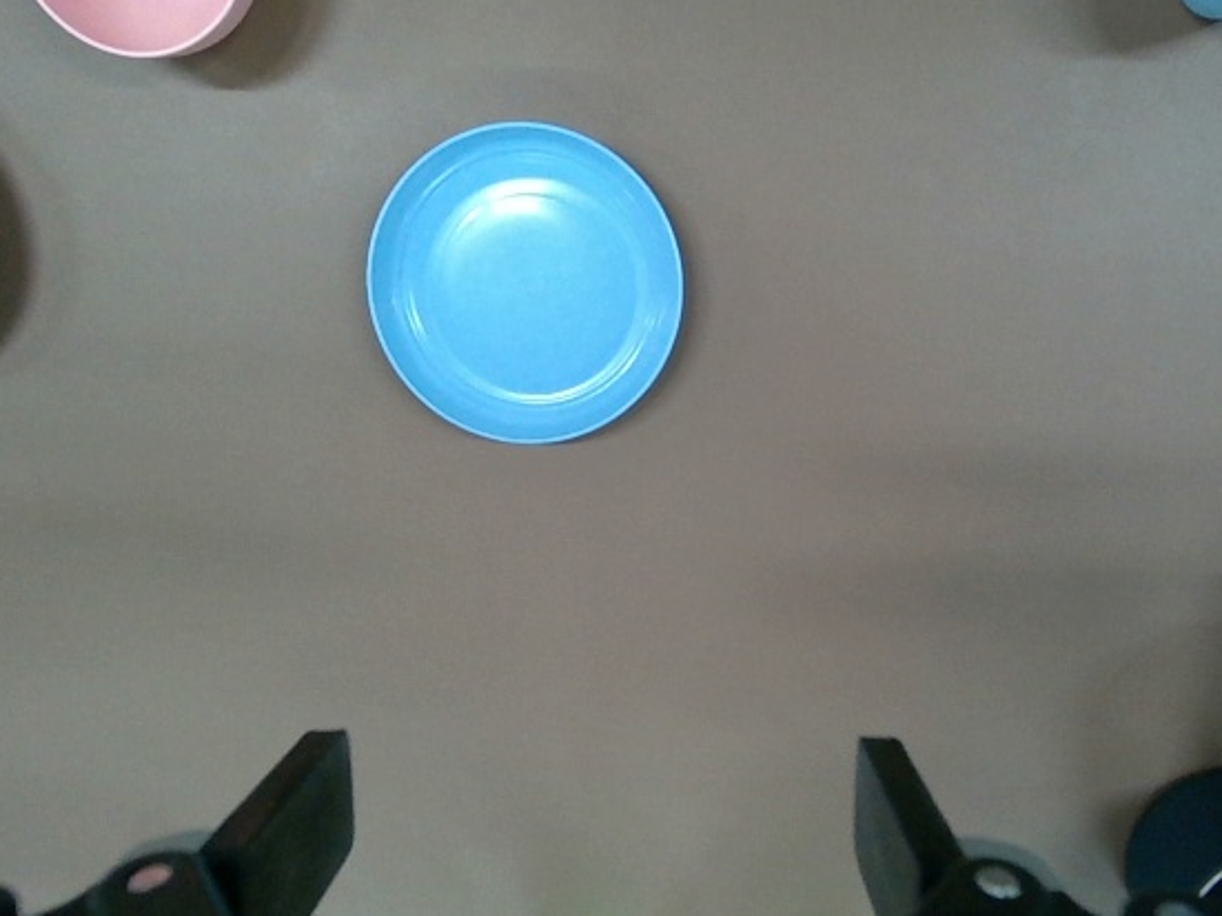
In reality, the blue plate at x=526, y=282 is 7.9 inches wide.
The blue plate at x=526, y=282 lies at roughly 21.8 inches from the camera.
